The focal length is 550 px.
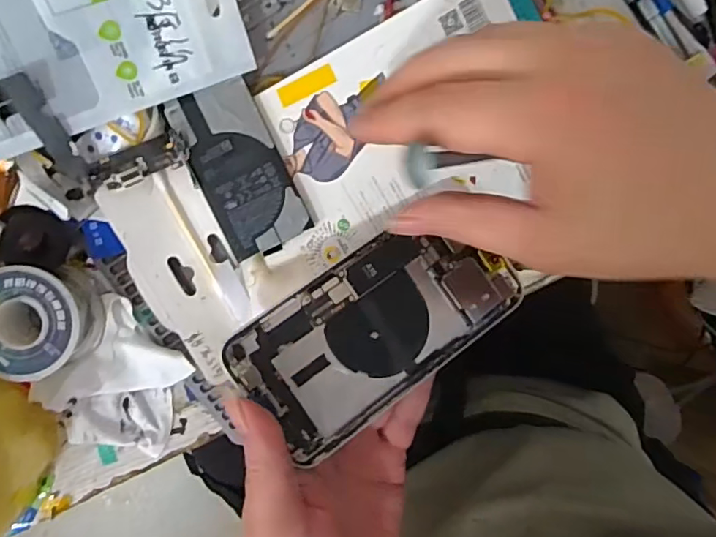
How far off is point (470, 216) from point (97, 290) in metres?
0.195

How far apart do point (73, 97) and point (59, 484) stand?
7.98 inches

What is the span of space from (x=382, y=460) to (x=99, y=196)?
0.193 meters

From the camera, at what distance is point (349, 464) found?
0.895 ft

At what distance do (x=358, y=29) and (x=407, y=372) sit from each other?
179mm

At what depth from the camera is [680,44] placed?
0.289 metres

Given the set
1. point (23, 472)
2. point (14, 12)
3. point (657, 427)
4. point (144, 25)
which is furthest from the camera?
point (657, 427)

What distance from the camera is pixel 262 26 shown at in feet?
0.934

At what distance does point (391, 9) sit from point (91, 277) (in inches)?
8.25

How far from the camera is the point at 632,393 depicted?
0.563 m

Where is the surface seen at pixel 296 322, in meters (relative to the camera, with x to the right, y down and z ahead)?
(-0.030, 0.026, 0.266)

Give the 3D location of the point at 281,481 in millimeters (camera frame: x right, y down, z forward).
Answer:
(-32, 90, 232)

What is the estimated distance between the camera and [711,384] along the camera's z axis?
85.5 centimetres

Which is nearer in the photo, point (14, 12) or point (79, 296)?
point (14, 12)

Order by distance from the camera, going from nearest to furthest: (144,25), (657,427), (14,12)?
(14,12) → (144,25) → (657,427)

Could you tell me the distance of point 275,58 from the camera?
0.287 m

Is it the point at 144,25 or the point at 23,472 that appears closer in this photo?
the point at 144,25

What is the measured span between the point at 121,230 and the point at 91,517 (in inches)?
39.86

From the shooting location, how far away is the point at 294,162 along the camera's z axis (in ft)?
0.935

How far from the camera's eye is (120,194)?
0.886 ft

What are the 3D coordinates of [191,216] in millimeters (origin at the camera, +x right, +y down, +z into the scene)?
(-86, -27, 282)

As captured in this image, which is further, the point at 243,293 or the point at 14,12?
the point at 243,293

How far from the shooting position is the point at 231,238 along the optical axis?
0.917 ft
